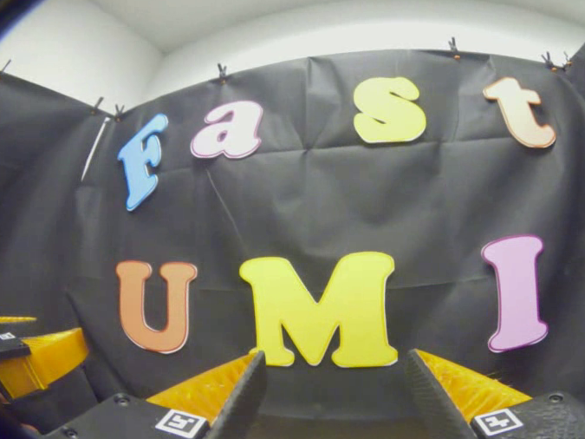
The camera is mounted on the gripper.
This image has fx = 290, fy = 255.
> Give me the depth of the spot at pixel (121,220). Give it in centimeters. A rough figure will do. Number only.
74
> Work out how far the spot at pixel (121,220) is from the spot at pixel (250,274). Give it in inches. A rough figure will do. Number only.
17
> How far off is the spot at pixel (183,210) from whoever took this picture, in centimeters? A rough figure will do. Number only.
76
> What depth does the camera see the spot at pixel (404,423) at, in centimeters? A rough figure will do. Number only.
46
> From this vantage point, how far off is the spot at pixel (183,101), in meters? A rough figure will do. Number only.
0.90
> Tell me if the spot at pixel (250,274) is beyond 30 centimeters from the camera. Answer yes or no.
yes
